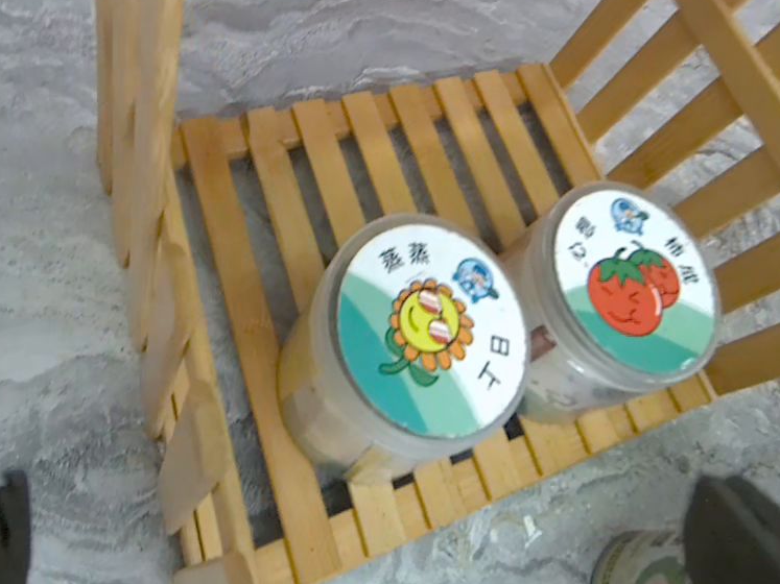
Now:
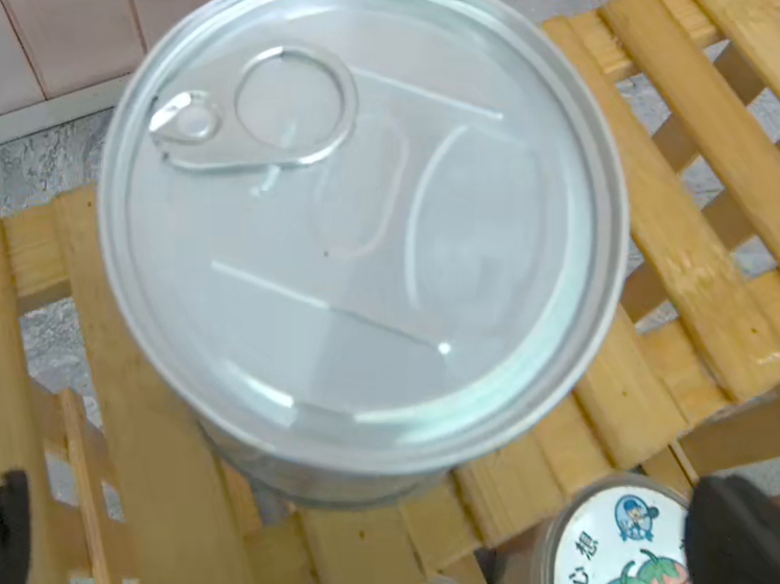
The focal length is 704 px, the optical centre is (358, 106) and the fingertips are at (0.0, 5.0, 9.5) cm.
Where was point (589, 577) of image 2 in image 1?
[586, 251]
